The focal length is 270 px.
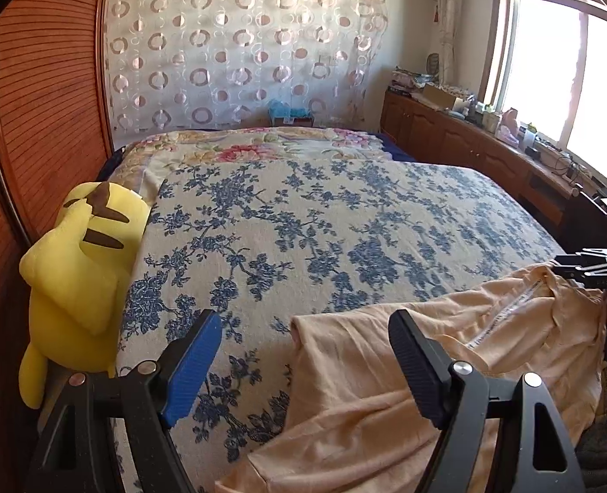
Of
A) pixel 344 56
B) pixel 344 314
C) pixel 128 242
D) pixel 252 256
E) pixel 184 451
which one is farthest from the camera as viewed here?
pixel 344 56

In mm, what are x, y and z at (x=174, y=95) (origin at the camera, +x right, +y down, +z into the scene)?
(-950, -1116, 1594)

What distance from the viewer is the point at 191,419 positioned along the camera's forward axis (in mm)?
138

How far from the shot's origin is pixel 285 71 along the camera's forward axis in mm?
1734

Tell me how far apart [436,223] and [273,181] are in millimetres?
234

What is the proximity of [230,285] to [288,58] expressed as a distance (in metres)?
2.053

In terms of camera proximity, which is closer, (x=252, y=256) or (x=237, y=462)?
(x=237, y=462)

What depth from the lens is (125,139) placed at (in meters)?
1.653

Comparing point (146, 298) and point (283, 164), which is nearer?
point (146, 298)

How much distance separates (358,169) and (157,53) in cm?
191.7

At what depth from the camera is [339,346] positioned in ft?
0.549

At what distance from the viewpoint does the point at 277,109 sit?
1.859 meters

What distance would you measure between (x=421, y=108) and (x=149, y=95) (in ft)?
6.696

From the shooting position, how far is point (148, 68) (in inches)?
54.36

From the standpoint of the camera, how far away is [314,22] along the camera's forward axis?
4.930ft

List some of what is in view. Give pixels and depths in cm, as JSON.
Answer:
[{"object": "bed", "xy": [311, 224], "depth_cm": 30.4}, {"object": "peach shirt", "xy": [397, 410], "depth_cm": 12.9}]

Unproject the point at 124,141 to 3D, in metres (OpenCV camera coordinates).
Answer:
(-1.409, -0.831, 1.655)

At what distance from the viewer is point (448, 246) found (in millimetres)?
298
